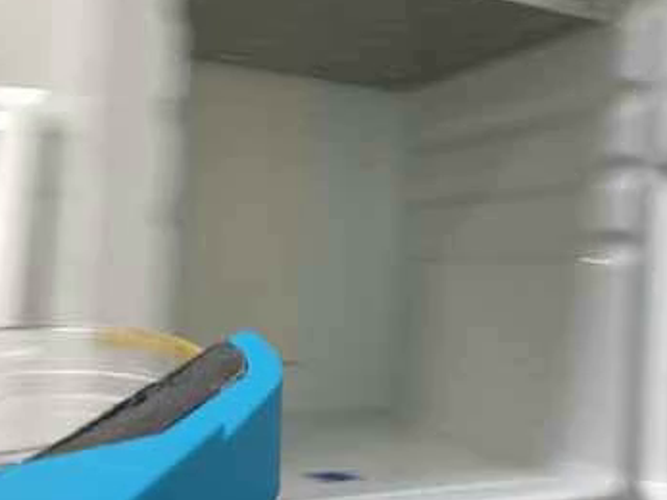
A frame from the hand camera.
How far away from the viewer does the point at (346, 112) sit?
Roughly 0.687 m.
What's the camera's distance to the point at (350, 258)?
Maybe 0.695 m.
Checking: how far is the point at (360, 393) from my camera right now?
The point at (360, 393) sits about 0.705 m away.
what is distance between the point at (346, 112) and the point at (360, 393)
The distance is about 0.227 m.
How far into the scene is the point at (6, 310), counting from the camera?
The camera is 0.389 m from the point at (6, 310).
